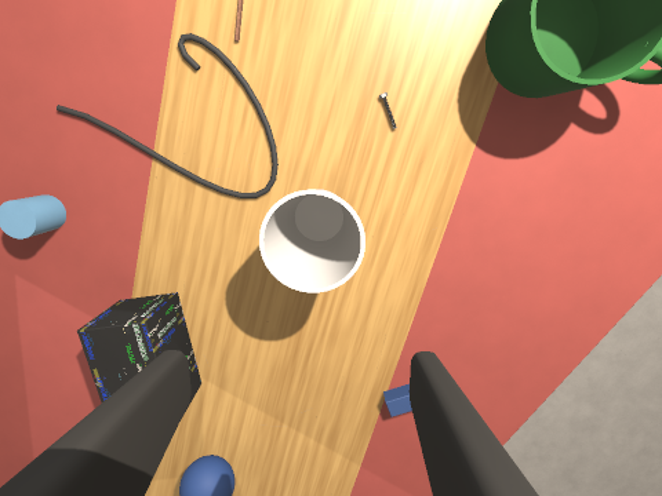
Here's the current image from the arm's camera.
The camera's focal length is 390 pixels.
Depth estimate for the box seen at (x=135, y=341), please. Roughly is fine. 0.31 m
Depth estimate for the spot at (x=367, y=473), please. Roughly is fine. 0.42 m
Depth estimate for the block seen at (x=397, y=400), please. Roughly is fine. 0.38 m
Depth estimate for the cup seen at (x=312, y=240), please. Roughly is fine. 0.35 m
Depth estimate for the bolt seen at (x=389, y=112), please. Roughly is fine. 0.32 m
